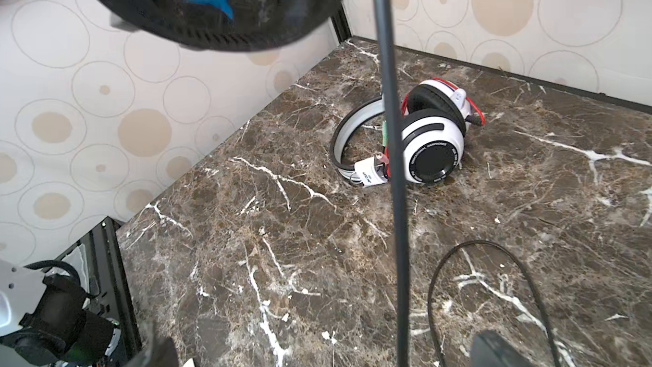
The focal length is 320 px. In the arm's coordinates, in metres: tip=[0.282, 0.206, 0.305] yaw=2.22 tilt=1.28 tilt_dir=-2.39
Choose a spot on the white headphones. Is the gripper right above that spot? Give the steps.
White headphones: pixel (438, 107)
Going straight down, the gripper lands: below the image
Error right in the image ≈ 0.099 m
Error up in the image ≈ 0.338 m
Image right, in the arm's axes = (cos(yaw), sin(yaw)) = (cos(2.22), sin(2.22)) = (-0.605, 0.797)
Image up, in the arm's axes = (-sin(yaw), cos(yaw)) = (-0.797, -0.605)
Move = error right × image right + error up × image up = 0.099 × (-0.605, 0.797) + 0.338 × (-0.797, -0.605) = (-0.329, -0.126) m
Goal = tip + move = (0.282, 0.206) + (-0.329, -0.126) = (-0.047, 0.080) m
Length of the move = √((-0.329)² + (-0.126)²) = 0.352 m
Lined up (within 0.02 m)? 0.352 ≥ 0.02, so no
